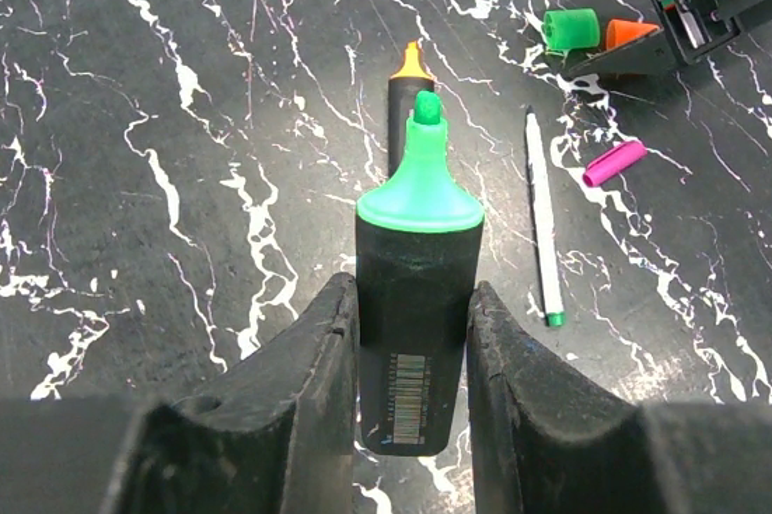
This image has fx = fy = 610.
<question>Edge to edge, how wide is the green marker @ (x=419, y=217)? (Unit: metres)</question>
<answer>0.026 m</answer>
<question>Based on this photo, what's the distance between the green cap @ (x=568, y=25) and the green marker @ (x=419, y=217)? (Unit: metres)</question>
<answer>0.298 m</answer>
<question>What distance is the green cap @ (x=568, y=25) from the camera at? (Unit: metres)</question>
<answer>0.380 m</answer>
